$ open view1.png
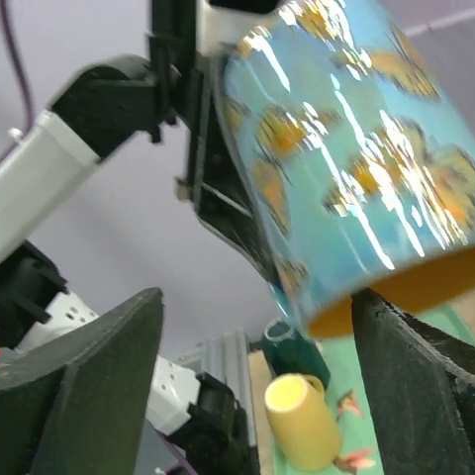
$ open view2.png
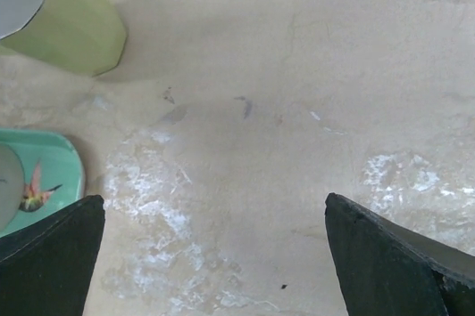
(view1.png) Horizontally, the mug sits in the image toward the right.
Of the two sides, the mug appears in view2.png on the left.
